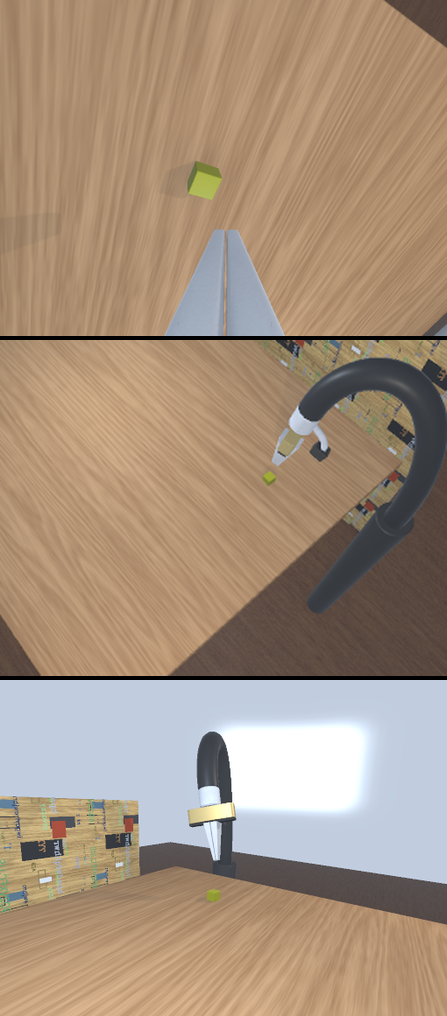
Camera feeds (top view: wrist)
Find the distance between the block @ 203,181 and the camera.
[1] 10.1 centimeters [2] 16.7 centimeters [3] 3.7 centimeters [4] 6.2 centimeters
2

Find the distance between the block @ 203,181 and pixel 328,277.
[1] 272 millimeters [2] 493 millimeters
1

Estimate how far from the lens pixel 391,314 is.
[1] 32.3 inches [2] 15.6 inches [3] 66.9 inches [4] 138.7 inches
2

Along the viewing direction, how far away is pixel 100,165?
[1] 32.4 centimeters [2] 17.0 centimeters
2

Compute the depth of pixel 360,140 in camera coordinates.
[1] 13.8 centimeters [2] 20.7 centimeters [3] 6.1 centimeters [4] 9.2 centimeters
2

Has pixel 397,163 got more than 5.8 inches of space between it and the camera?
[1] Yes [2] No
1

